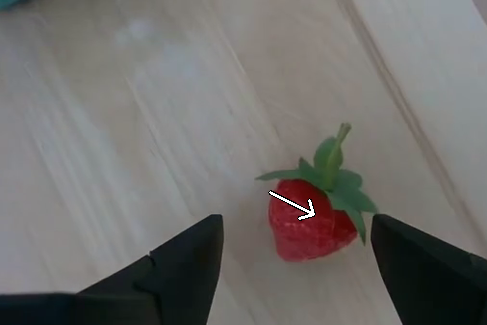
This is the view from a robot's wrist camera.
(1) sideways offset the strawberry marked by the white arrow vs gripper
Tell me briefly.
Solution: Probably 0.1 inches to the right.
